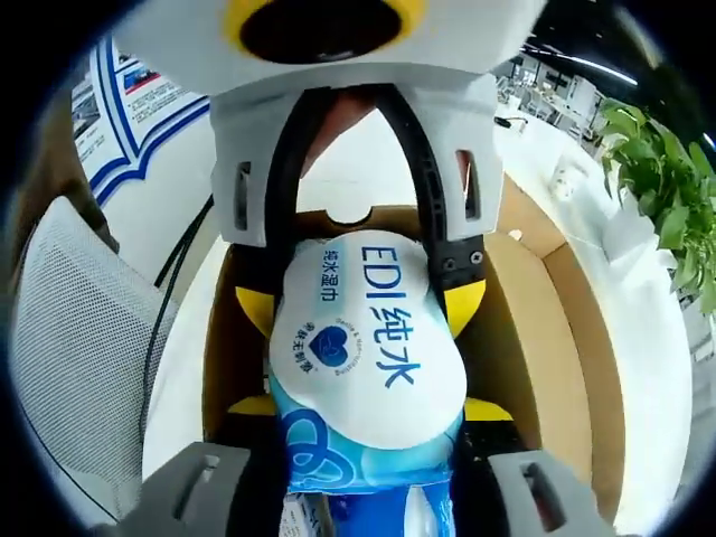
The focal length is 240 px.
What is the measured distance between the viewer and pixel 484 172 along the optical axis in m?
0.07

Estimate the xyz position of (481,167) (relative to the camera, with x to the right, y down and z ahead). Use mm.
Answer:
(37, -40, 65)

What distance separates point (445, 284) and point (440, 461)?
0.07 metres

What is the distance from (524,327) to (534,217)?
0.11 m

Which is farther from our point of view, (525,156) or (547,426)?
(525,156)

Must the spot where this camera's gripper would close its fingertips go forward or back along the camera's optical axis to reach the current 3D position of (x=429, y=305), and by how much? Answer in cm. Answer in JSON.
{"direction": "back", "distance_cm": 2.9}

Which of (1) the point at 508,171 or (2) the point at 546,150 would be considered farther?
(2) the point at 546,150

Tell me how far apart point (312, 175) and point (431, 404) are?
33.1cm

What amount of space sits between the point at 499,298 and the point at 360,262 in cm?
7.8

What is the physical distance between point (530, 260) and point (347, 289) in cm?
18.0

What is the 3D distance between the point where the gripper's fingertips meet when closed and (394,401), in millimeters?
60

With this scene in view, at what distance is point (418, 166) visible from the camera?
2.75 inches

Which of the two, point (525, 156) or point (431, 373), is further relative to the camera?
point (525, 156)

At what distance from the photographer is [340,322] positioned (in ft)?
0.29

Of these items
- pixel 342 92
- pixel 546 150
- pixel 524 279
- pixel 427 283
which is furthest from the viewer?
pixel 546 150

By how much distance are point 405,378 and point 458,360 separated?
0.076ft

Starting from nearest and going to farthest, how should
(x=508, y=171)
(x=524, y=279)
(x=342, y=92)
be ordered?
(x=342, y=92) < (x=524, y=279) < (x=508, y=171)

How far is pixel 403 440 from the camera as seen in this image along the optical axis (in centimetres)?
6.5

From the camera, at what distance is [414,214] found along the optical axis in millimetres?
143

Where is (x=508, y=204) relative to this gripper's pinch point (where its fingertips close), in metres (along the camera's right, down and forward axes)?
(0.093, -0.119, 0.020)

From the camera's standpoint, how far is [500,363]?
0.11 meters

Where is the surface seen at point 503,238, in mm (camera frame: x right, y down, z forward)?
(103, -38, 157)

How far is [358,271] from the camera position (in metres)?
0.10

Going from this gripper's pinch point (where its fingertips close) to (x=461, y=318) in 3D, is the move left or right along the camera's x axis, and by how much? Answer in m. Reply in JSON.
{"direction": "right", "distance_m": 0.032}

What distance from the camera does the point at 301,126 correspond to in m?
0.07

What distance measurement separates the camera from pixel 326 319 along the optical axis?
0.09m

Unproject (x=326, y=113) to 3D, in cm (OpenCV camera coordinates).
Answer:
(-1.6, -6.6, 7.0)
